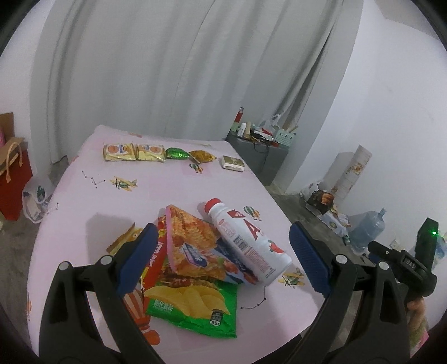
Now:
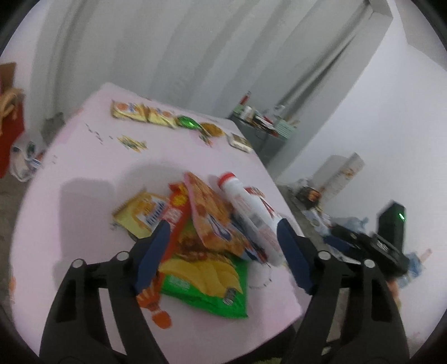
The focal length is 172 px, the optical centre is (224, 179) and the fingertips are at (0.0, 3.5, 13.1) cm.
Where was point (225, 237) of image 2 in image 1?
[200, 264]
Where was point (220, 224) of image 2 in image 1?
[197, 252]
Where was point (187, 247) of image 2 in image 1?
[170, 274]
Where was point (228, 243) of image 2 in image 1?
[205, 269]
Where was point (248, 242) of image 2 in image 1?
[234, 265]
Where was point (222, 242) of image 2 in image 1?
[197, 268]
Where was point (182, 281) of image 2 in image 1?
[166, 304]
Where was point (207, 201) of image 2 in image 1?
[188, 230]
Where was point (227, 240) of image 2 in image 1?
[203, 267]
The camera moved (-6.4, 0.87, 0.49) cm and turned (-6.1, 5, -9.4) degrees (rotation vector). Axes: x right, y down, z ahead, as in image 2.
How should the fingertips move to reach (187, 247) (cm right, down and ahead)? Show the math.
In image 1: (170, 274)
Lens distortion: too large to triangulate
Estimated depth ≈ 19.8 cm
Right of the camera ≈ -4.6 cm
Down from the camera ≈ 8.4 cm
Offset = (right, down, depth) − fingertips = (-4.6, 8.4, 19.8) − (0.0, 3.5, 13.1) = (-4.6, 4.9, 6.7) cm
Is that point where the fingertips would close? no
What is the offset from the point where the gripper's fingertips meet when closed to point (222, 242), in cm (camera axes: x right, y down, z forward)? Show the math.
In image 1: (197, 268)
Lens distortion: too large to triangulate
Estimated depth ≈ 19.1 cm
Right of the camera ≈ -0.3 cm
Down from the camera ≈ 7.3 cm
Offset = (right, down, depth) − fingertips = (-0.3, 7.3, 19.1) − (0.0, 3.5, 13.1) = (-0.3, 3.8, 6.0) cm
Is that point where the fingertips would close? no
